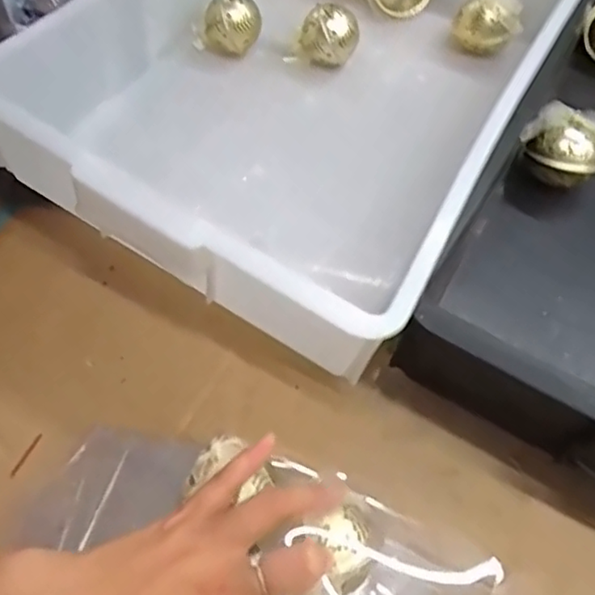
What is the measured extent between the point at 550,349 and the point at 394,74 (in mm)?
322

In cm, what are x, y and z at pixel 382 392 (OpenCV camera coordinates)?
(5.9, 6.7, 46.2)

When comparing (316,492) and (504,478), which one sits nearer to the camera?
(316,492)

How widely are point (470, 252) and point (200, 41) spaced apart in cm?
32.2

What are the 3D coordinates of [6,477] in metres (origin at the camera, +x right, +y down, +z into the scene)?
(-0.187, 0.116, 0.400)

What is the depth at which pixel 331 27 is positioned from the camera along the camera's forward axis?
0.580 metres

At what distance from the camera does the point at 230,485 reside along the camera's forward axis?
0.338 m

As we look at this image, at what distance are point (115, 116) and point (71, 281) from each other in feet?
0.511

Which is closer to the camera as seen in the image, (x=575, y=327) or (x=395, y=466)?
(x=395, y=466)

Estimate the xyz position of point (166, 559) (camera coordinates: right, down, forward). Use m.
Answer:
(-0.062, 0.122, 0.301)

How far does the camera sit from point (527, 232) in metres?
0.534

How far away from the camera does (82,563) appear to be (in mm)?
297

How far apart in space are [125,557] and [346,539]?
4.54 inches

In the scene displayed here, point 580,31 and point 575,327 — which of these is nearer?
point 575,327

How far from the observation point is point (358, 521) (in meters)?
0.354

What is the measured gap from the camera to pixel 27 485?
399 millimetres

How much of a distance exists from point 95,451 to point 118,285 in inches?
5.26

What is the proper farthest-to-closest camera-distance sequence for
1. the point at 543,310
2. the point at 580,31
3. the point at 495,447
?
the point at 580,31 → the point at 543,310 → the point at 495,447

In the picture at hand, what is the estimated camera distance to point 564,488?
426mm

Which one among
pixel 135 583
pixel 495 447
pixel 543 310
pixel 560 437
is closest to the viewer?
pixel 135 583

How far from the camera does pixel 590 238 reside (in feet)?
1.779

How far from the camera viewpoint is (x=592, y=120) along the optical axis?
0.520 m

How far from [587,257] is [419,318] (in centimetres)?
23.6
